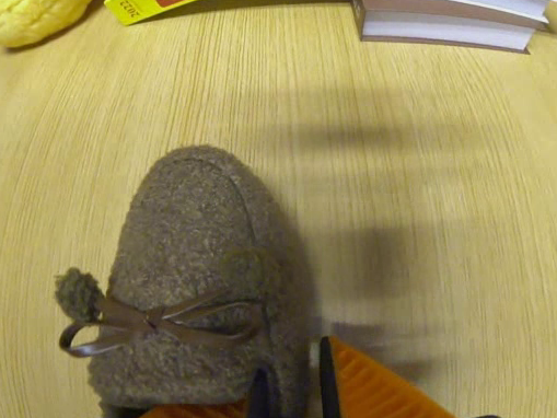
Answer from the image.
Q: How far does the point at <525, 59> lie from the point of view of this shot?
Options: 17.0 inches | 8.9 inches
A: 8.9 inches
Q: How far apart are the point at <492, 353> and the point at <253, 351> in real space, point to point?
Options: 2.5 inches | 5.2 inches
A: 5.2 inches
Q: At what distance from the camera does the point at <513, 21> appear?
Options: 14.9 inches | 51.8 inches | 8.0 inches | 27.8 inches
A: 8.0 inches
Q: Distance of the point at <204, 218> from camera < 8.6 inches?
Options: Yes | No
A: Yes
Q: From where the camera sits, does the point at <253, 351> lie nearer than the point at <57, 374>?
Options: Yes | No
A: Yes
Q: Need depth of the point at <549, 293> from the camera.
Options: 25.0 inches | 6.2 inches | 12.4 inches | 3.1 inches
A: 6.2 inches
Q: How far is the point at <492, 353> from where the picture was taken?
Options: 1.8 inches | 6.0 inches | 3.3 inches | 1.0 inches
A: 6.0 inches
